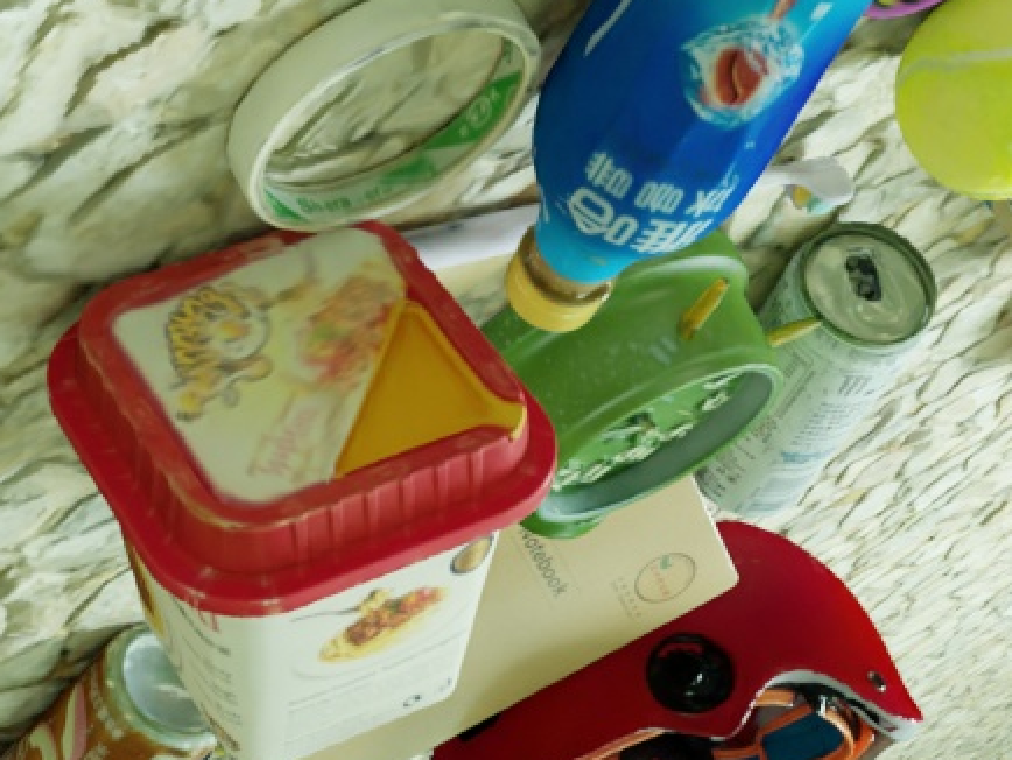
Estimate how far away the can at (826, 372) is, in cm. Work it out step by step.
Edge pixels: (896, 231), (733, 517)
Physical size parallel to the image plane ≈ 13.1 cm
Size in pixels = √((896 - 733)² + (517 - 231)²) = 329 px
Focal length ≈ 2140 px
Depth = focal length × physical size / size in pixels = 2140 × 13.1 / 329 = 85.2 cm
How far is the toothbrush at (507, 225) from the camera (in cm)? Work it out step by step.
Edge pixels: (415, 248), (852, 179)
Physical size parallel to the image plane ≈ 14.0 cm
Size in pixels = √((852 - 415)² + (248 - 179)²) = 442 px
Depth = focal length × physical size / size in pixels = 2140 × 14.0 / 442 = 67.8 cm
